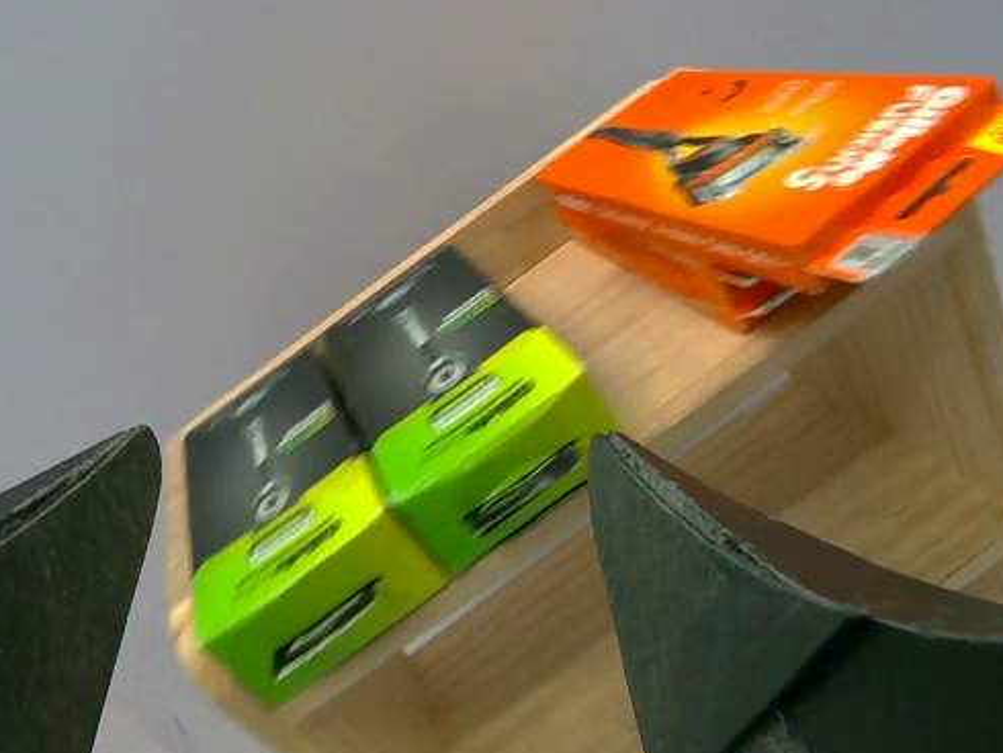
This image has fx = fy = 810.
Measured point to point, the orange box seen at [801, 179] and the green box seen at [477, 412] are 157 millimeters apart.
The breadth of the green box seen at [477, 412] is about 98 millimeters.
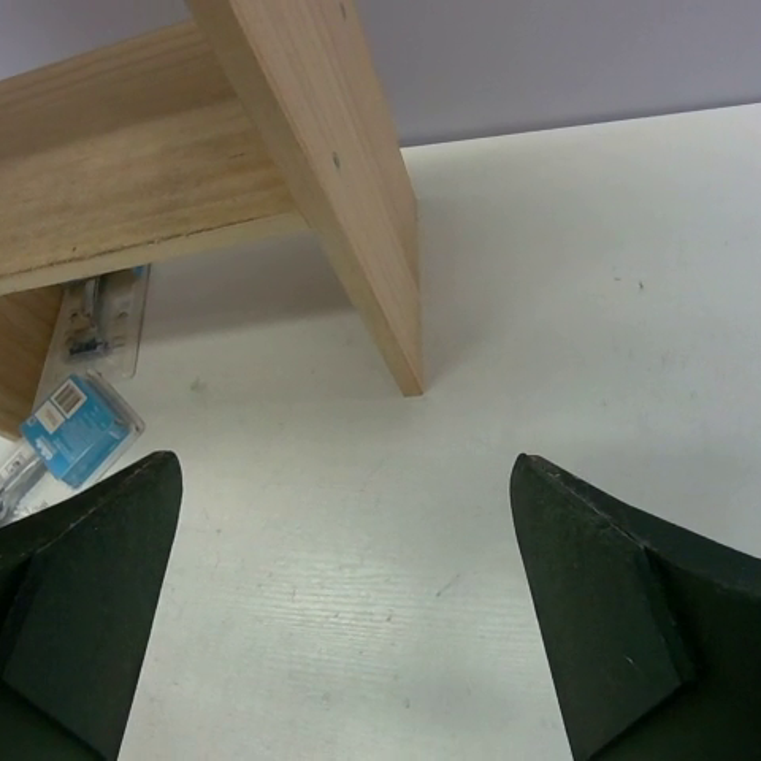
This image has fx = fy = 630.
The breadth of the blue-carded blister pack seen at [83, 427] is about 84 millimeters.
